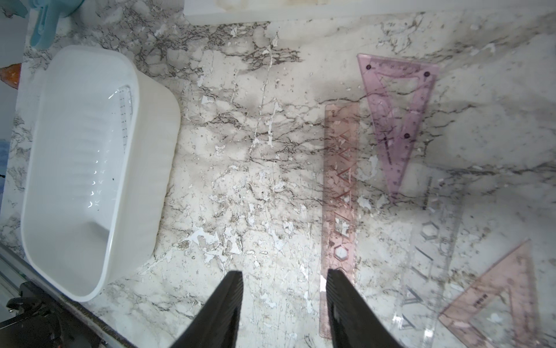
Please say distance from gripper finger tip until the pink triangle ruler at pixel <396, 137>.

5.9 inches

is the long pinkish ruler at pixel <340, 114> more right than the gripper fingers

Yep

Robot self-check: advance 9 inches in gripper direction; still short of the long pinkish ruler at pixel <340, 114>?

Nope

